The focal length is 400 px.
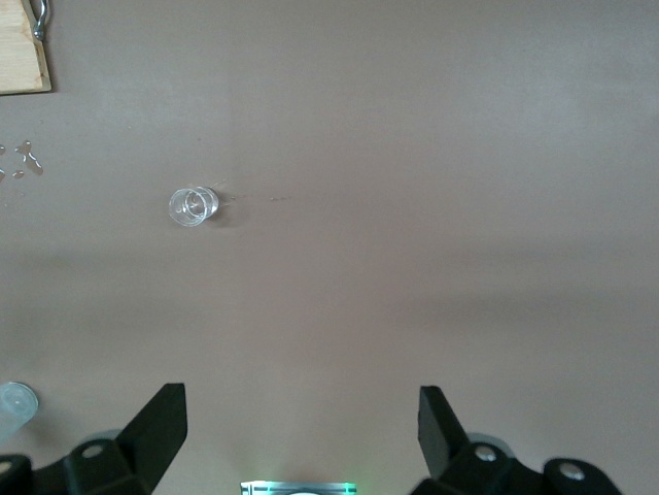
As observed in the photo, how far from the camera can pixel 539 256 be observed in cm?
57.9

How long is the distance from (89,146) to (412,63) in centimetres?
45.7

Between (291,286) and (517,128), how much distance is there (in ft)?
1.263

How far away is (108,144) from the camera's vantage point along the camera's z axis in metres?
0.551

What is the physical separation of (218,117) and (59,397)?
52.5cm

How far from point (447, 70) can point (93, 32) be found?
467 millimetres

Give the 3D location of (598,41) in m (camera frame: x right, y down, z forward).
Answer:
(0.345, -0.268, 0.511)

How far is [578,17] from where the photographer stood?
50.4 cm

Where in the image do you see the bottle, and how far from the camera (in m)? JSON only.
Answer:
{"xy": [15, 403], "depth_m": 0.627}

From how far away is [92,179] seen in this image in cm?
56.2

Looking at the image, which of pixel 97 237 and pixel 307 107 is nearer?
pixel 307 107

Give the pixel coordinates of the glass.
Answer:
(193,206)

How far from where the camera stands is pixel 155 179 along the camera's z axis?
1.840 feet

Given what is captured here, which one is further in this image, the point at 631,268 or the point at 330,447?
the point at 330,447

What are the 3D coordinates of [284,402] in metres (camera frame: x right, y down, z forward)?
(-0.077, 0.248, 0.643)

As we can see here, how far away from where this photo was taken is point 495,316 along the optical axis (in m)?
0.602

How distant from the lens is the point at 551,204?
0.561 m

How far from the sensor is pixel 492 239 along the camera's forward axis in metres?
0.575

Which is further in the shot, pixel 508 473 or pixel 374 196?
pixel 374 196
